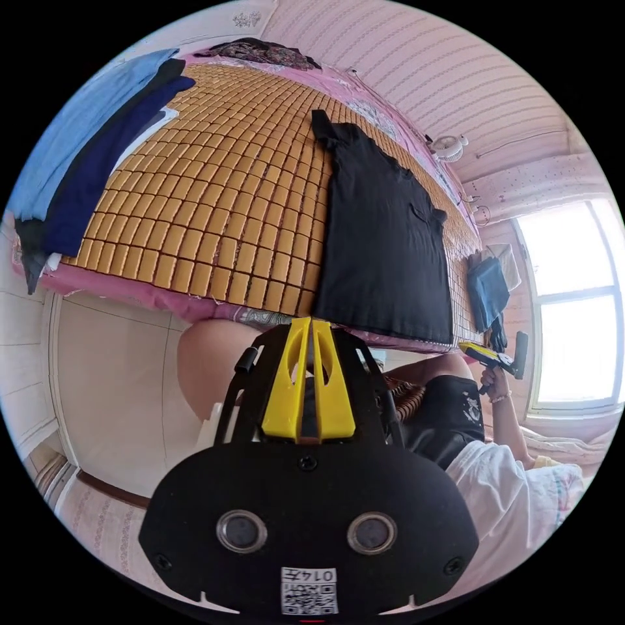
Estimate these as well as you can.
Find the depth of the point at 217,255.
0.207m
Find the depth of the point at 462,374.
0.459m
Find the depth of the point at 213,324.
0.222m
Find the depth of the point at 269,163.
0.243m
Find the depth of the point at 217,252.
0.207m
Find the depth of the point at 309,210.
0.273m
